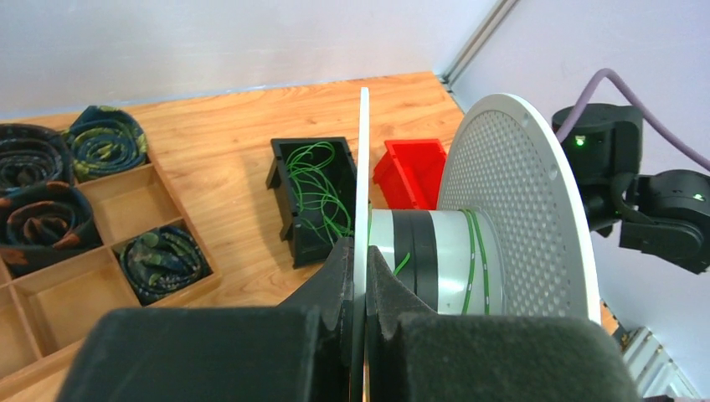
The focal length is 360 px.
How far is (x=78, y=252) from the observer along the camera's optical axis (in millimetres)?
377

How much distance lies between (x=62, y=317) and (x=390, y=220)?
0.415 m

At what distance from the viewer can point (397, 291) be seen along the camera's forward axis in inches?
3.60

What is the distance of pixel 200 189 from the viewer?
52.0cm

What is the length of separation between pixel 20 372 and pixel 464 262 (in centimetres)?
40.6

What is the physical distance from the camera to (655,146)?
66.0cm

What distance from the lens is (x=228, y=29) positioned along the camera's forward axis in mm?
522

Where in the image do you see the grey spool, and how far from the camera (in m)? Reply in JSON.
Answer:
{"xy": [519, 193], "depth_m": 0.138}

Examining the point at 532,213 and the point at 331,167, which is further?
the point at 331,167

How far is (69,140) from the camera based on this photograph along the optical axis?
0.430 m

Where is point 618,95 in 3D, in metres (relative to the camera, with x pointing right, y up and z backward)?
(0.491, 0.209, -0.682)

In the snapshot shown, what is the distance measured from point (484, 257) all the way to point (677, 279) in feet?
2.586

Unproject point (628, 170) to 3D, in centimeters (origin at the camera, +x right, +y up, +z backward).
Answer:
(23.3, 3.0, -31.3)

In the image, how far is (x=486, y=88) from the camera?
2.947 feet

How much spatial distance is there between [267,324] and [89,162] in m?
0.516

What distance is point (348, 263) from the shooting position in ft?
0.376

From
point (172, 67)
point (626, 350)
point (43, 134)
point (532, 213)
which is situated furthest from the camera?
point (626, 350)

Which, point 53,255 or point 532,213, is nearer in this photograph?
point 532,213
